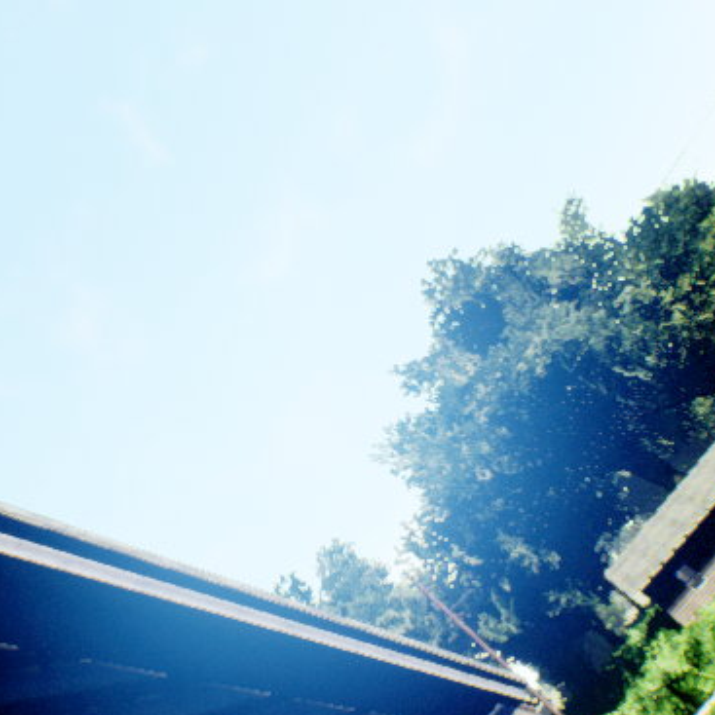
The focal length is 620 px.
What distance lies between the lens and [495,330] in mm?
70988

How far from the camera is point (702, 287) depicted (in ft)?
203

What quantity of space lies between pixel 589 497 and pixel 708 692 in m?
30.0

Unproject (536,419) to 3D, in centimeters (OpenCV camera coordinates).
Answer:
(1593, 601, 5802)

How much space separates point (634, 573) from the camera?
41432 millimetres

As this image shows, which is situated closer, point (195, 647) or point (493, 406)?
point (195, 647)

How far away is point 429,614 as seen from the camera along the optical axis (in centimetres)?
7548

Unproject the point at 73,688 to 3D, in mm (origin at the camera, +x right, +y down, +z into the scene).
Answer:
(-1292, 1505, 2580)

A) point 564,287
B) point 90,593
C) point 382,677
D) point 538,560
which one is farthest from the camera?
point 564,287

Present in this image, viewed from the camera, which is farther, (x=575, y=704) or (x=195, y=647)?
(x=575, y=704)

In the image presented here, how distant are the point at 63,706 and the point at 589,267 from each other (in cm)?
7561

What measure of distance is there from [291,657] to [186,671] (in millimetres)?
698

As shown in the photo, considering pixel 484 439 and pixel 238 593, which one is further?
pixel 484 439

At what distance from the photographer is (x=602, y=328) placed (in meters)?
56.6

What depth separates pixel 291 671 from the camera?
3.69 m

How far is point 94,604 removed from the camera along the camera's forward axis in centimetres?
273

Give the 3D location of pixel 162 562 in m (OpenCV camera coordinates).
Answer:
(-0.96, 1.01, 2.88)

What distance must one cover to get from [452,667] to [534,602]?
5476 cm

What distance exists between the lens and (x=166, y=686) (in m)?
3.04

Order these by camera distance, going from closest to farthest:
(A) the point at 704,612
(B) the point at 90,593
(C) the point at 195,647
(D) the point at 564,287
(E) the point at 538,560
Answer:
1. (B) the point at 90,593
2. (C) the point at 195,647
3. (A) the point at 704,612
4. (E) the point at 538,560
5. (D) the point at 564,287

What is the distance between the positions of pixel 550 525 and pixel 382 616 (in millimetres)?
25768

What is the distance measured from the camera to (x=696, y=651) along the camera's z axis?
25.8 meters

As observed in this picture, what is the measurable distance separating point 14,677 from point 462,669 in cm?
349
